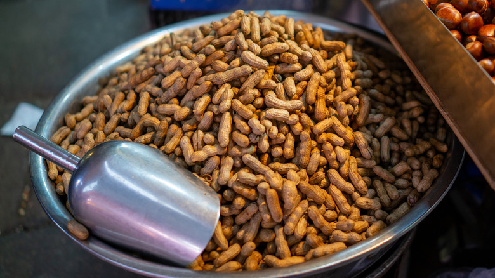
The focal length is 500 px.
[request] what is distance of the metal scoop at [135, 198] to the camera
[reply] The camera's distance to the metal scoop at [135, 198] comes out to 24.4 in.
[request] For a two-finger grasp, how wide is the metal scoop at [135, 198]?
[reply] To fit around the metal scoop at [135, 198], the fingers should spread 5.0 in.
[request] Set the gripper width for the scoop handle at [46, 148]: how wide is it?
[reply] The real-world width of the scoop handle at [46, 148] is close to 0.9 in.
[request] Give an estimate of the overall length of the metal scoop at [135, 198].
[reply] The estimated length of the metal scoop at [135, 198] is 10.8 in.
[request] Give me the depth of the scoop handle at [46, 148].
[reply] The range from the camera to the scoop handle at [46, 148] is 25.5 in.
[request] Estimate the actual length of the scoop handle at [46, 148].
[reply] The longest side of the scoop handle at [46, 148] is approximately 3.5 in.
